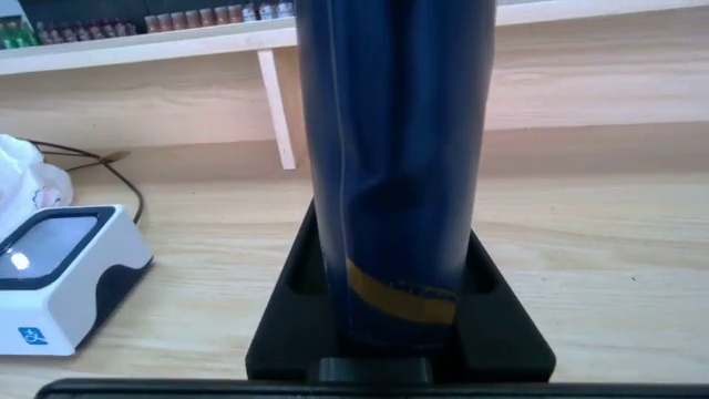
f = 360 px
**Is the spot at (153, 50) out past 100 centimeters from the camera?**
No.

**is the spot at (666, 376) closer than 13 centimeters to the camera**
No.

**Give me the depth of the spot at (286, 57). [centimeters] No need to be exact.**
I'd say 44 centimeters.

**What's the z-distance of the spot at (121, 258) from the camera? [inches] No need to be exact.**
12 inches, roughly.

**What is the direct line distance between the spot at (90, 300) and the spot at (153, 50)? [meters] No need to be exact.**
Approximately 0.29 meters.

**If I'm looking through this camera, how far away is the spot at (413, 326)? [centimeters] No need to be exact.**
It's about 7 centimeters away.

